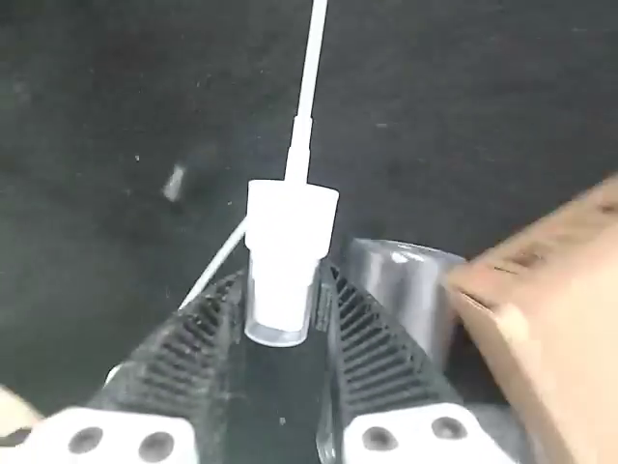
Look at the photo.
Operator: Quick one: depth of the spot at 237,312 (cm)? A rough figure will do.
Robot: 11 centimeters.
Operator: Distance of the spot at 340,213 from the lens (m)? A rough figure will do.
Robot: 0.19 meters.
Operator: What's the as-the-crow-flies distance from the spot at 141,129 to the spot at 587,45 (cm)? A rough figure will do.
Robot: 19 centimeters.
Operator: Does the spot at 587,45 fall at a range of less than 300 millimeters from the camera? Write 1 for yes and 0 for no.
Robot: 1
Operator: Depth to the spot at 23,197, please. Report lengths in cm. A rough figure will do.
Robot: 18 centimeters.
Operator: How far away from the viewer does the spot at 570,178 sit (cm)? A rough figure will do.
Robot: 19 centimeters.
